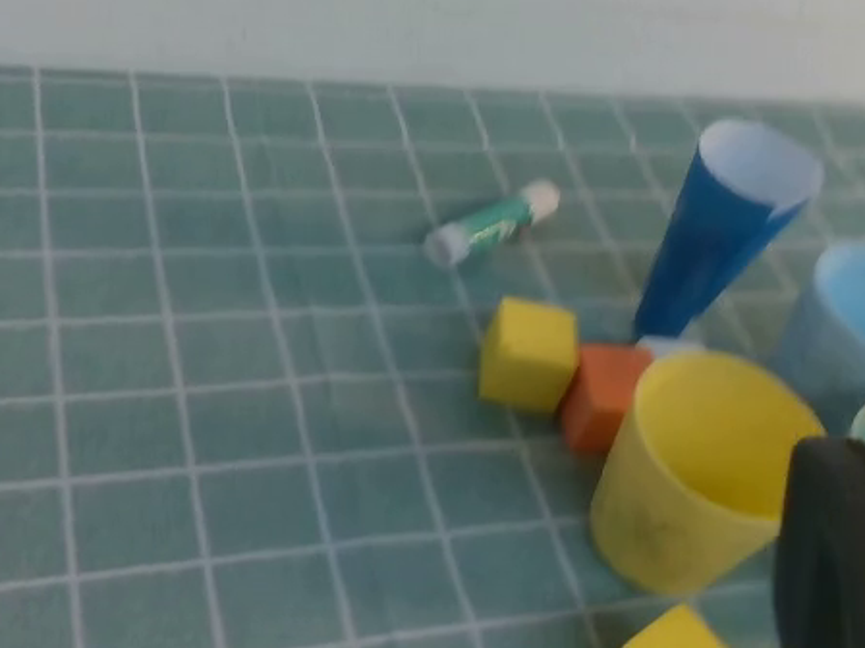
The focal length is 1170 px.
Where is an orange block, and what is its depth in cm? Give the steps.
Location: (601, 396)
Opposite edges: (584, 452), (617, 345)
Size in pixels = sqrt((617 - 584)^2 + (452 - 345)^2) = 112 px
Actual size ≈ 5.0 cm
Depth = focal length * actual size / size in pixels = 1170 * 5.0 / 112 = 52.2 cm
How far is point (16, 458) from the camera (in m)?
0.46
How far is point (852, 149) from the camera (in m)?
0.80
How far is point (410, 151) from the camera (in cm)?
67.2
